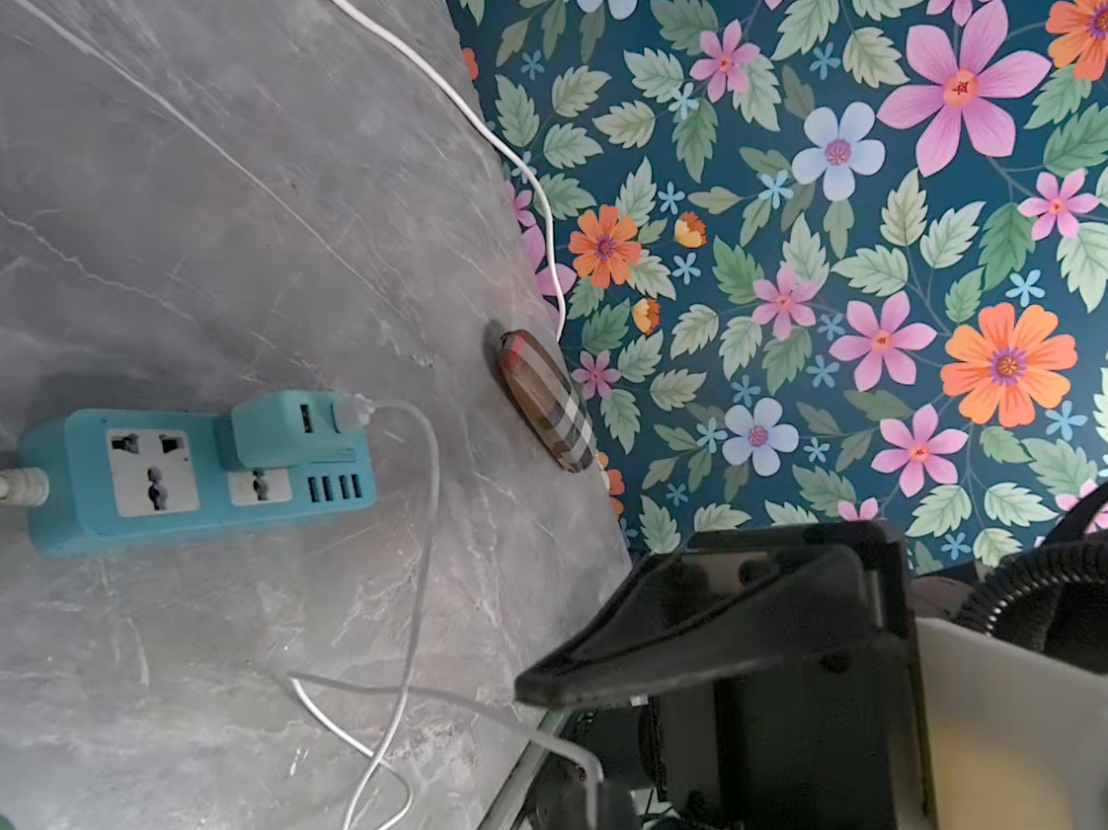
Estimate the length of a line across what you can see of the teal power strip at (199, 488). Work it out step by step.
True span ~ 5.2 cm
Opposite edges: (189, 413), (206, 537)
Span in the image = sqrt((206 - 189)**2 + (537 - 413)**2) = 125 px
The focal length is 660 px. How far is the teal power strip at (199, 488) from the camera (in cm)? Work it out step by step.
Distance = focal length * true span / span in the image = 660 * 5.2 / 125 = 27.5 cm
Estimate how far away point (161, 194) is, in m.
0.34
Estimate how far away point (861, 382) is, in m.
0.75
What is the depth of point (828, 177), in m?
0.70
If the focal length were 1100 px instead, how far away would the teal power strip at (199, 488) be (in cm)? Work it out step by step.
Distance = focal length * true span / span in the image = 1100 * 5.2 / 125 = 45.8 cm
